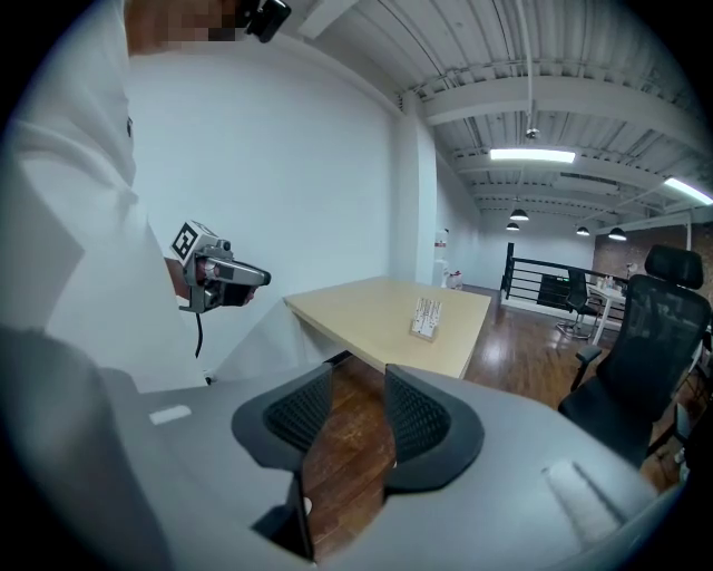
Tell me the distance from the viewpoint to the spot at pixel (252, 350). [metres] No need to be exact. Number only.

1.0

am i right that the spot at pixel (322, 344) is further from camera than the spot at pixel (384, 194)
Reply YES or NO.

NO

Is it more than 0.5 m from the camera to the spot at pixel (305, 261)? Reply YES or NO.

YES

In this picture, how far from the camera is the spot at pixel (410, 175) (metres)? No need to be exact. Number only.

1.6

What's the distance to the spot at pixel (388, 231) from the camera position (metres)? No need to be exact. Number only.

1.7

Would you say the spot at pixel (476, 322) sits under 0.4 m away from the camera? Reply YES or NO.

NO

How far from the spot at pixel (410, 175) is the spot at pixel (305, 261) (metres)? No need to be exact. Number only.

1.4

